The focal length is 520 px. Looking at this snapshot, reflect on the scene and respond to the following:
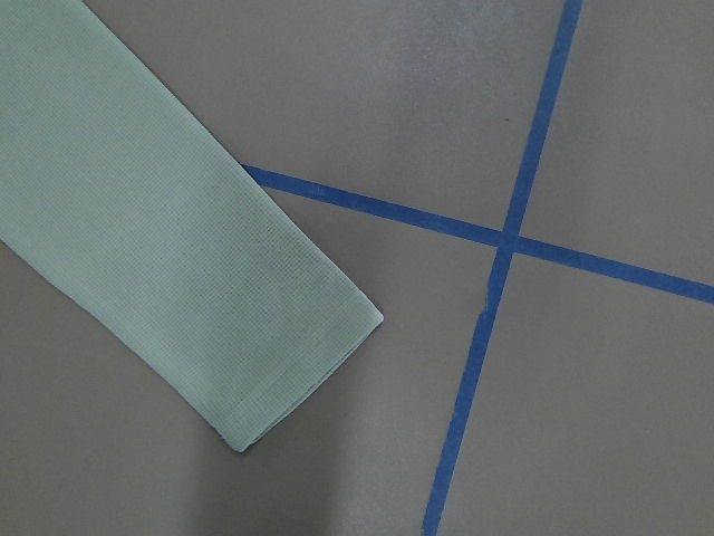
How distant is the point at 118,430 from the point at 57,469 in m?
0.05

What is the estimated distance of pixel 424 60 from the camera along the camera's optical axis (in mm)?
317

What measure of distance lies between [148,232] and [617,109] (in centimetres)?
29.8

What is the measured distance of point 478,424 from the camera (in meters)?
0.32

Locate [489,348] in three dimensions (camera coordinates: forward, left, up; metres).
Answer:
(0.315, -0.080, -0.050)

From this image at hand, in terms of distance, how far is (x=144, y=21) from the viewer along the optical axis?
326 millimetres

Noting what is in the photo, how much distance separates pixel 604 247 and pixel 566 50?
12.1 cm

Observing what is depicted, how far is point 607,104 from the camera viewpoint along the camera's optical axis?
1.022 feet

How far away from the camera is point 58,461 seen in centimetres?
32.8

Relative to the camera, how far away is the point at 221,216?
32.3cm

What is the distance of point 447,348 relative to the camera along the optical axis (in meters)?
0.32

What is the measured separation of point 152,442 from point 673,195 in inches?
13.96

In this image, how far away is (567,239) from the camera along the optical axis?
0.31m

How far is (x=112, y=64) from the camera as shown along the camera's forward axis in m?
0.33

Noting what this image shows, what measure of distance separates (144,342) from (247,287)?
2.89 inches

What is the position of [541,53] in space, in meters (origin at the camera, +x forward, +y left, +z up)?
(0.313, -0.111, 0.130)

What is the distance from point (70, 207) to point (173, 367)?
0.12 meters

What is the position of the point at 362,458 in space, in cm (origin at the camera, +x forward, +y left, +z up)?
(32.0, -0.2, -11.9)
